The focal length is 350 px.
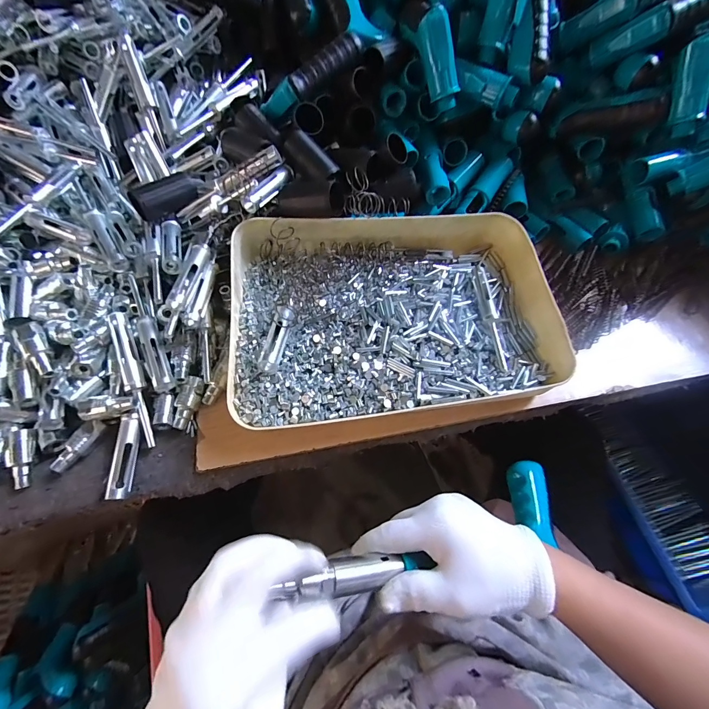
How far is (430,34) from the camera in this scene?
359mm

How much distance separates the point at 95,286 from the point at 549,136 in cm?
55.7

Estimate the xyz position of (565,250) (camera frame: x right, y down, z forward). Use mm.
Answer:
(278, -137, 457)

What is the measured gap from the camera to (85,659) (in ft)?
1.67

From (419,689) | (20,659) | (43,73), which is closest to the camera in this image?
(419,689)

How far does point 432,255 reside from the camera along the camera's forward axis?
0.43 m

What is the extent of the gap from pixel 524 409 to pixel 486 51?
392 millimetres

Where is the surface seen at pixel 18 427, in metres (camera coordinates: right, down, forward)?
(-0.320, 0.070, 0.331)

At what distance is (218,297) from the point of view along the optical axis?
1.230 feet

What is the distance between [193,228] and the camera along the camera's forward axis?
1.297 ft

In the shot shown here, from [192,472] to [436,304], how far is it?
11.48 inches

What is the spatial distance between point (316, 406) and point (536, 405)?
22.4 cm

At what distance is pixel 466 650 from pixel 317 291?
0.36 m

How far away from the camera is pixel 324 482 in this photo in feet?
2.84

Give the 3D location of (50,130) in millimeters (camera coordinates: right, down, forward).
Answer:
(-365, -268, 416)

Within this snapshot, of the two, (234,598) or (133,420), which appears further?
(133,420)

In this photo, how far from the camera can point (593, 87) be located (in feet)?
1.40

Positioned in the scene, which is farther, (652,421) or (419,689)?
(652,421)

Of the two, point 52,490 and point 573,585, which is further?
point 52,490

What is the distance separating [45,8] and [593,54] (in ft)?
2.03

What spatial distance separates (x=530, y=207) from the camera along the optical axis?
18.81 inches

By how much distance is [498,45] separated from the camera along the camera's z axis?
1.241 ft

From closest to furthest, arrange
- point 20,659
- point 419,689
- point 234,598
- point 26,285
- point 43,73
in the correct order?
point 234,598, point 419,689, point 26,285, point 43,73, point 20,659
